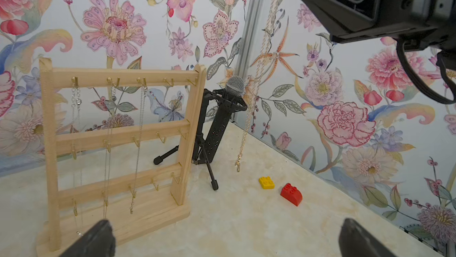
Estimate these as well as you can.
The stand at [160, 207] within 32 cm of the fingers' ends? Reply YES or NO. NO
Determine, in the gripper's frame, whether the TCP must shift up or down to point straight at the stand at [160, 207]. down
